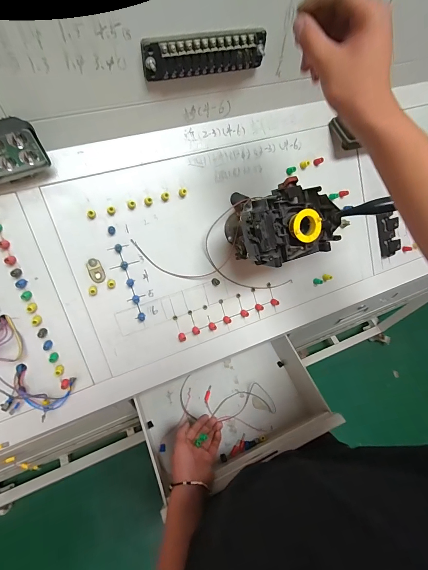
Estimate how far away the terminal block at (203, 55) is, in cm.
44.1
